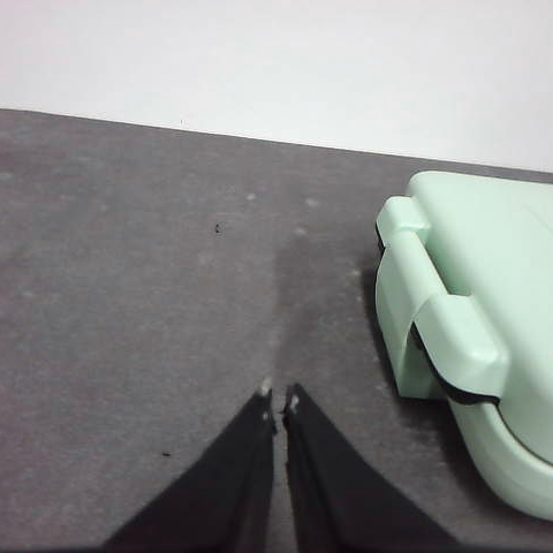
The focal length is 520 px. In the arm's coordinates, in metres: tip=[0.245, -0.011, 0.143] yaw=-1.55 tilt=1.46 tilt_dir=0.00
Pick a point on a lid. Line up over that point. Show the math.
Lid: pixel (542, 258)
Where the gripper would land: below the picture
Offset right in the picture ≈ 0.146 m
Offset up in the picture ≈ 0.164 m
Picture right, in the arm's axes = (cos(yaw), sin(yaw)) = (cos(-1.55), sin(-1.55)) = (0.021, -1.000)
Picture up, in the arm's axes = (-sin(yaw), cos(yaw)) = (1.000, 0.021)
Move = offset right × picture right + offset up × picture up = 0.146 × (0.021, -1.000) + 0.164 × (1.000, 0.021) = (0.167, -0.143) m
New position = tip + move = (0.245, -0.011) + (0.167, -0.143) = (0.412, -0.154) m
Length of the move = √(0.167² + (-0.143)²) = 0.220 m
Lined up to begin with (within 0.02 m)? 0.220 ≥ 0.02, so no
